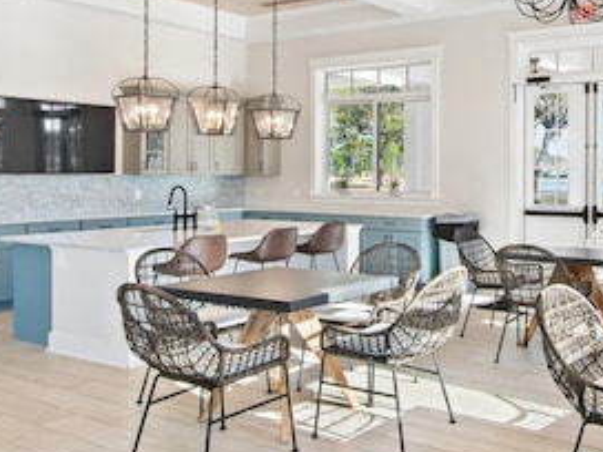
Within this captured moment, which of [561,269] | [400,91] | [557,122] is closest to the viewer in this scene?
[561,269]

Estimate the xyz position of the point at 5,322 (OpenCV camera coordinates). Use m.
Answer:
(-2.49, 0.80, 7.16)

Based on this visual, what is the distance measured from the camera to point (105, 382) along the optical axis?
5080 mm

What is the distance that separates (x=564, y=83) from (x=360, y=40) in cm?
268

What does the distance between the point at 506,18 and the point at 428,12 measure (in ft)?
2.86

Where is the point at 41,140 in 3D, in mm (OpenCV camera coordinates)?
(-2499, -878, 7892)

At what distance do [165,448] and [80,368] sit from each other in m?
1.77

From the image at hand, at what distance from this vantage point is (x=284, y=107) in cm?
645

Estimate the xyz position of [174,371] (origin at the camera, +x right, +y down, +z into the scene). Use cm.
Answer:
(-54, 64, 356)

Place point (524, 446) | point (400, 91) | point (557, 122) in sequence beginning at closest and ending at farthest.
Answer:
point (524, 446) < point (557, 122) < point (400, 91)

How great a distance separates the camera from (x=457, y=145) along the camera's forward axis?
25.8 ft

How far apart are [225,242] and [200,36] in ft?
15.9

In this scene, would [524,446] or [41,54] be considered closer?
[524,446]

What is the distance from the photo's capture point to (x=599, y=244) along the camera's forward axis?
610 cm

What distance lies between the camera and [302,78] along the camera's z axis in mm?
9369

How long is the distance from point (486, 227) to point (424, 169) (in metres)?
1.12

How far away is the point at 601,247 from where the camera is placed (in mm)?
5771

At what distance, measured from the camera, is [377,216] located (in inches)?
326

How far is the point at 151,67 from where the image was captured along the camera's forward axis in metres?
8.89

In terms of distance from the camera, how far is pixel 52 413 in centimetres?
452

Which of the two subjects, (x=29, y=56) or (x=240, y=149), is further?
(x=240, y=149)

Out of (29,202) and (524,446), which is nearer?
(524,446)

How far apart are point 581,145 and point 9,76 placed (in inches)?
223
